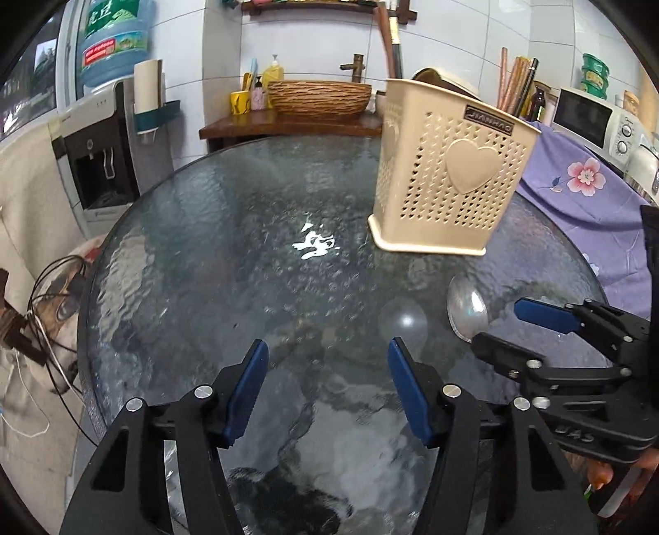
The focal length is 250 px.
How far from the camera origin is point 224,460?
104mm

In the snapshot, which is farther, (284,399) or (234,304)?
(234,304)

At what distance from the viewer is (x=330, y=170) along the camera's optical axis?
387 mm

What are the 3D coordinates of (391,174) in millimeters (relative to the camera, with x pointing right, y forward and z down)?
(52, 195, -86)

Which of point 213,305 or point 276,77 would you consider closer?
point 213,305

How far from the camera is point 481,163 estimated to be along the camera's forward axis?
0.17 metres

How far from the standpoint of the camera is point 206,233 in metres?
0.24

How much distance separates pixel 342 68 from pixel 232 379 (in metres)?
1.15

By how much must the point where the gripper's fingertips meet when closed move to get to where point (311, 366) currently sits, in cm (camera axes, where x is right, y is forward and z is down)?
(-1.1, 2.3, 2.2)

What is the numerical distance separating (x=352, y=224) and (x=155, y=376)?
236mm

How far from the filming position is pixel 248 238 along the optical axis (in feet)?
0.80

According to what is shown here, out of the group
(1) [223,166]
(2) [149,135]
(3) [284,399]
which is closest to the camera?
(3) [284,399]

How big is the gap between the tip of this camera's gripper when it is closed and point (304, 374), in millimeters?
35

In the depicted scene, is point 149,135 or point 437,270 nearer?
point 437,270

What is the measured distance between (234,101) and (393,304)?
1.08 m

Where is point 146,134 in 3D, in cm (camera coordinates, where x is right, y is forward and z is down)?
(-54.8, 51.9, -42.9)

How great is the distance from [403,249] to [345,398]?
15.3 centimetres

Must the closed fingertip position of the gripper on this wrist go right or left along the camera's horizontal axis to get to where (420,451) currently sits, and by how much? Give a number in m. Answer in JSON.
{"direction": "right", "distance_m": 0.053}

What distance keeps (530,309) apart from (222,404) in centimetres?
20.6

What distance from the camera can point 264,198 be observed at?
0.30 meters

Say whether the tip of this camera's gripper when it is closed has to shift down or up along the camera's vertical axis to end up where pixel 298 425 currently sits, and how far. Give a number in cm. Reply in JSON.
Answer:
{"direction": "down", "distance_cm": 5.0}

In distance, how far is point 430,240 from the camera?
0.772 ft

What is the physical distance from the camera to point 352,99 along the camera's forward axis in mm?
686

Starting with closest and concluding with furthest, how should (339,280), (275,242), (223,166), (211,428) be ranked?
1. (211,428)
2. (339,280)
3. (275,242)
4. (223,166)

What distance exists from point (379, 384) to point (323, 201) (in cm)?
22.8

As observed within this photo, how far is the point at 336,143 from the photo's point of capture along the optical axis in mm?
519

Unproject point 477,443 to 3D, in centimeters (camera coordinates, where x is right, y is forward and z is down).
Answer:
(3.9, 4.7, 4.4)
